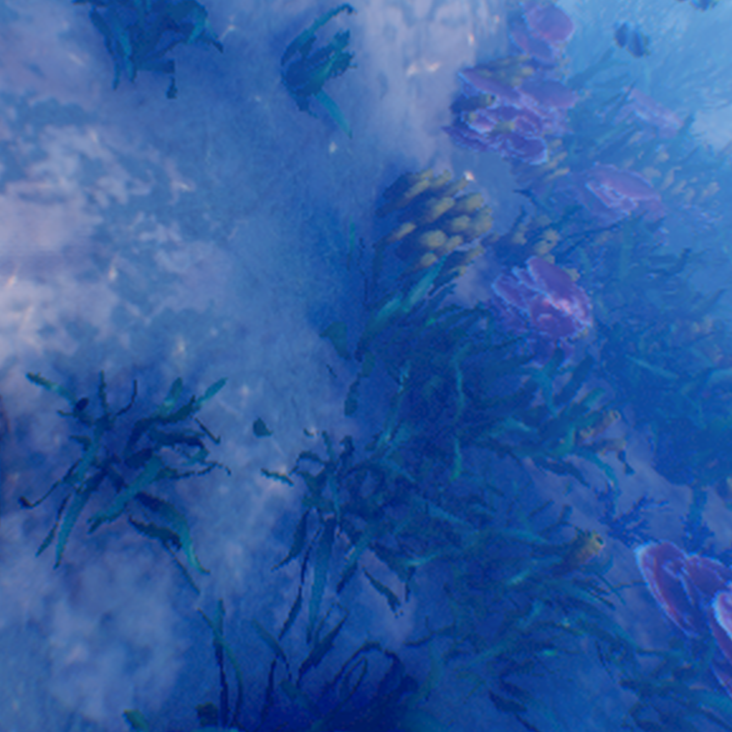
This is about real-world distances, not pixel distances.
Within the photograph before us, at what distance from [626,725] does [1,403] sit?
5.29 metres

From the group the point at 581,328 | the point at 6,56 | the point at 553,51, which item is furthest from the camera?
the point at 553,51

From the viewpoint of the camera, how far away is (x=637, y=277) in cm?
1047

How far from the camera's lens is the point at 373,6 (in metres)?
8.28

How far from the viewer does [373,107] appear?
28.0ft

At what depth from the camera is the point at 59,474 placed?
5.79 metres

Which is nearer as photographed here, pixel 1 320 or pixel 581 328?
pixel 1 320

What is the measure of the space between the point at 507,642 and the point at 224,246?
391 centimetres

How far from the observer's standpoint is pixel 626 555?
26.7 ft

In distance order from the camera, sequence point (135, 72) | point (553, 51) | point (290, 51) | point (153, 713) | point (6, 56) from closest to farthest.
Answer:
1. point (153, 713)
2. point (6, 56)
3. point (135, 72)
4. point (290, 51)
5. point (553, 51)

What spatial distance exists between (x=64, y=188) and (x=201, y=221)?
132 centimetres

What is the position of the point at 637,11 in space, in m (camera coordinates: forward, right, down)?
(17.12, 5.78, -7.68)

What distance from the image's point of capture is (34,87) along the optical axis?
6213 millimetres

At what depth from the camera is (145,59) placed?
7.01m

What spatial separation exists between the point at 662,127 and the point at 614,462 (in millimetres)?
6618

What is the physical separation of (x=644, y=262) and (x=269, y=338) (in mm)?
5614

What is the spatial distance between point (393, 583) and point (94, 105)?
472cm

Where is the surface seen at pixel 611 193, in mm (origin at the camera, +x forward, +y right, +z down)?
(10622, 3136, -2292)

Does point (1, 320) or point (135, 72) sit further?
point (135, 72)

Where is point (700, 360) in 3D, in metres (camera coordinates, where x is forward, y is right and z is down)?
(9.94, 3.83, -0.14)

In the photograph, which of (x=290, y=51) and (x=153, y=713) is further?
(x=290, y=51)

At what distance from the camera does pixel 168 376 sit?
6.44m

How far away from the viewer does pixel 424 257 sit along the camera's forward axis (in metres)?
7.89
